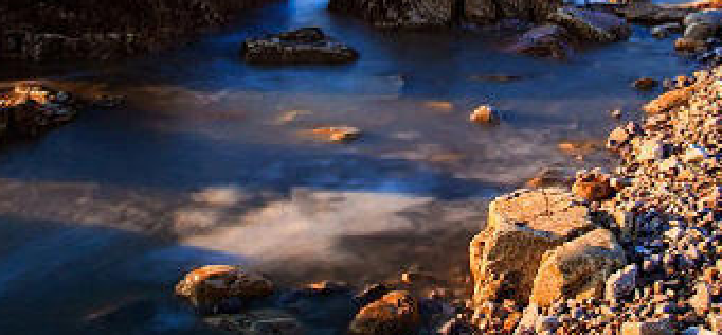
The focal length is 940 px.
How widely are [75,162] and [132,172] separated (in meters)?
0.53

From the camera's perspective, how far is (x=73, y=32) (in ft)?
33.6

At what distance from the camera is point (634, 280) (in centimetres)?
446

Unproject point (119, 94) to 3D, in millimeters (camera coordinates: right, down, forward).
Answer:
(-2251, -697, 9015)

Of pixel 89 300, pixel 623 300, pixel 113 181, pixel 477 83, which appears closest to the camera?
pixel 623 300

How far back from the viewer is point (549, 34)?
10011 millimetres

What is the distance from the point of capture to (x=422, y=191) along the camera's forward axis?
6435mm

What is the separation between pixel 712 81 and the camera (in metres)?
8.16

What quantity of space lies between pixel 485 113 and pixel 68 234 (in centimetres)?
343

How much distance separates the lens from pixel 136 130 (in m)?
8.03

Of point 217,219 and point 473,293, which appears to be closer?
point 473,293

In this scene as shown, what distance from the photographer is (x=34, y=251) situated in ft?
19.4

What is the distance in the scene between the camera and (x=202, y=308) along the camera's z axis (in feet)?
16.7

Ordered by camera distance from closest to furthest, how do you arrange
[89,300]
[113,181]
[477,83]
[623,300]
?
[623,300], [89,300], [113,181], [477,83]

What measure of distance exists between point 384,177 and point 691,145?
2.16 metres

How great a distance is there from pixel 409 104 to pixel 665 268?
4.08m

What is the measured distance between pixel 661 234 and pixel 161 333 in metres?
2.64

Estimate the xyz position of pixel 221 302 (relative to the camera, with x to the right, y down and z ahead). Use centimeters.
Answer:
(-73, 70, 510)

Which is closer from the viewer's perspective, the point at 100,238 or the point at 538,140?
the point at 100,238

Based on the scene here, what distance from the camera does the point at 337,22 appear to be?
38.4 feet

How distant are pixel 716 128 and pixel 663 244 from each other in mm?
2074

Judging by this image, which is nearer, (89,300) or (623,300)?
(623,300)

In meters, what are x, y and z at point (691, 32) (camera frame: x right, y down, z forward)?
(3.64, -1.47, 9.96)
